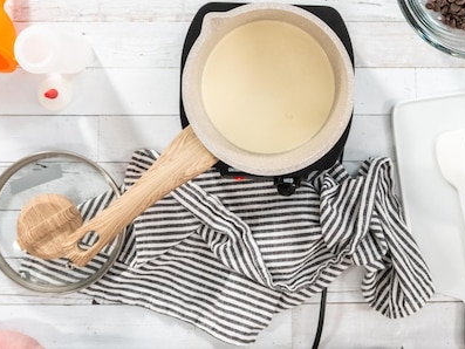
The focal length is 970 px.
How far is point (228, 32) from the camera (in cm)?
99.4
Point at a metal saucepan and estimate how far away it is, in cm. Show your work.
Pixel: (205, 130)
Edges: (32, 254), (336, 39)
Span in pixels = sqrt((336 - 32)^2 + (254 - 39)^2) = 372 px
Real span ≈ 37.8 cm
Depth = focal length * real span / span in pixels = 970 * 37.8 / 372 = 98.6 cm
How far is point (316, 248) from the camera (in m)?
1.085
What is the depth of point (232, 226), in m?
1.072
